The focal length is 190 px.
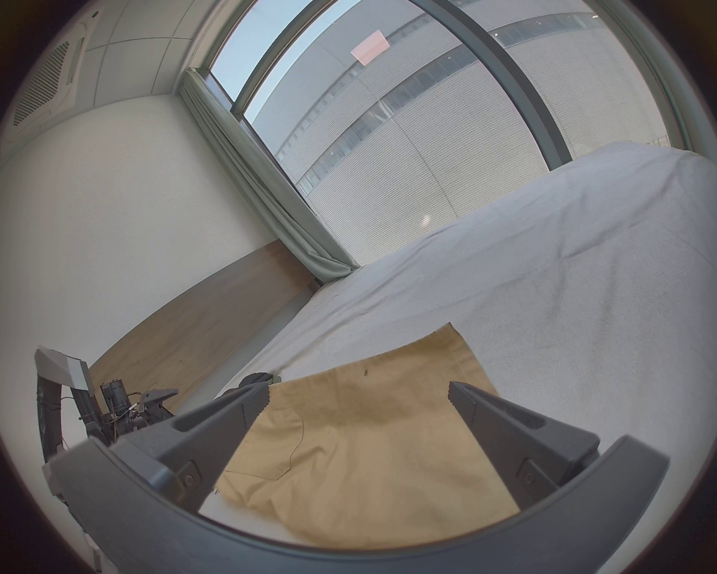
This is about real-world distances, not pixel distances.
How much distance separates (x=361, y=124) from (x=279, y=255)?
963 mm

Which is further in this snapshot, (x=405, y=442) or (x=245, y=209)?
(x=245, y=209)

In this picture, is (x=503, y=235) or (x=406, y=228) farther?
(x=406, y=228)

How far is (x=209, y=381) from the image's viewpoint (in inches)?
27.75

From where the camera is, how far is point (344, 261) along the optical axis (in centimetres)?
124.5

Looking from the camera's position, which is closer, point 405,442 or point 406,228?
point 405,442

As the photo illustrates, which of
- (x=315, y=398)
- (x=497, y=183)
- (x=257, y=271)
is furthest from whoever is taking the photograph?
(x=257, y=271)

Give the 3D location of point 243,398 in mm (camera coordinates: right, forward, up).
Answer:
(-48, 68, -47)

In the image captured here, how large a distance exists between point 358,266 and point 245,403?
121.2 cm

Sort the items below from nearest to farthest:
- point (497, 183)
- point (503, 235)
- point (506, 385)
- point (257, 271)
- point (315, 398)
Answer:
point (506, 385) < point (315, 398) < point (503, 235) < point (497, 183) < point (257, 271)

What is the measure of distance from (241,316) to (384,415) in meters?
0.98

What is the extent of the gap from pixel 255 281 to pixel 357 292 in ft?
2.26

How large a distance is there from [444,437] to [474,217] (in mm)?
772

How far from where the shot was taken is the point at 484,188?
0.84 m

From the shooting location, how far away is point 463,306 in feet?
0.99

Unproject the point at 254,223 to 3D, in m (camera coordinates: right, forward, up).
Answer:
(-0.724, 1.229, 0.449)

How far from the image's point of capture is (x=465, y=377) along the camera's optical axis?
0.594ft

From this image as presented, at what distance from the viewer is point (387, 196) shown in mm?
1057

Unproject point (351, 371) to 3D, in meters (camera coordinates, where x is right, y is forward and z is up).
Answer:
(-0.008, 0.267, -0.122)

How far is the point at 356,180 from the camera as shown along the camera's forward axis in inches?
42.03

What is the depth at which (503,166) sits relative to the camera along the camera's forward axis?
74.0 cm

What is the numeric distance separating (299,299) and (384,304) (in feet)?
2.90

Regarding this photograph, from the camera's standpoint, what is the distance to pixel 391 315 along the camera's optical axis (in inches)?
17.24
